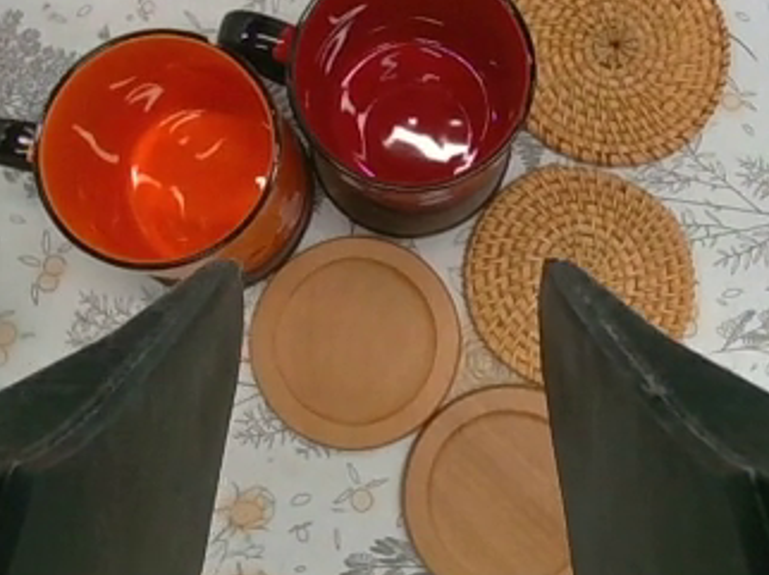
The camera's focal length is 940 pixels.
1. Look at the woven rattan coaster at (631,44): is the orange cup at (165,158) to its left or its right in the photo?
left
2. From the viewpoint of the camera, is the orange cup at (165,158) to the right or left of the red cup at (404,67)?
left
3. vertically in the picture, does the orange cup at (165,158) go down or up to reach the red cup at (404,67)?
up
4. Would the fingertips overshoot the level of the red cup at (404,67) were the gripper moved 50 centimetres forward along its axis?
yes
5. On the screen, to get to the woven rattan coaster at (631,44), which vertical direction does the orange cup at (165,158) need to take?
up
